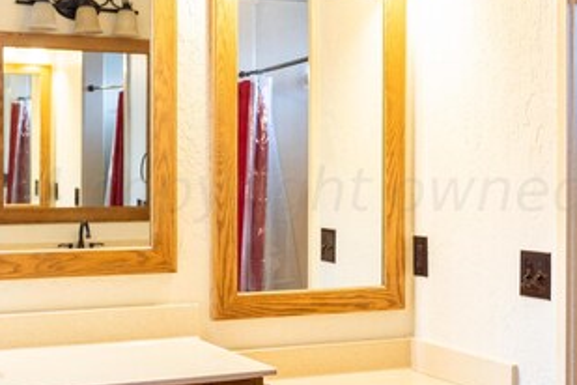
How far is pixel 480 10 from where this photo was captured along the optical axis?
291cm

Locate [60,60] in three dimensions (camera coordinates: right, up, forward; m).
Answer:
(-0.61, 0.35, 2.83)

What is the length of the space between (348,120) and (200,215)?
547 mm

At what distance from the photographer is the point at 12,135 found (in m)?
2.77

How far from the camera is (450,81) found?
3.06m

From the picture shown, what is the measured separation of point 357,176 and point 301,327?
0.49 meters

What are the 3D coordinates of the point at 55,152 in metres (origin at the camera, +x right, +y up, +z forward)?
(-0.62, 0.11, 2.82)

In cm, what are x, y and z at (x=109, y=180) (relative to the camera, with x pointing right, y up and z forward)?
(-49, 3, 289)

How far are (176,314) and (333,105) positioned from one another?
0.78 m

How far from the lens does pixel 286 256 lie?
3.10 m

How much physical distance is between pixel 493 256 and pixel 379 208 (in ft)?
1.56

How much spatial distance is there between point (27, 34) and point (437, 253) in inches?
52.2

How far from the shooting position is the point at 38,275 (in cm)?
282

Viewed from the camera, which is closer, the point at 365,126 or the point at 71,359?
the point at 71,359

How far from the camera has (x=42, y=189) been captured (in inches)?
111

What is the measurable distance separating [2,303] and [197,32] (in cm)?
91

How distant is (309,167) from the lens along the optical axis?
3130 mm

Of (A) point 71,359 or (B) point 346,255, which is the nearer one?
(A) point 71,359

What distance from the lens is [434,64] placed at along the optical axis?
10.3 ft

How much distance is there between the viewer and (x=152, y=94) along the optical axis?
9.61 ft

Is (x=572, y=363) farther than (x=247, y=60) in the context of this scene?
No
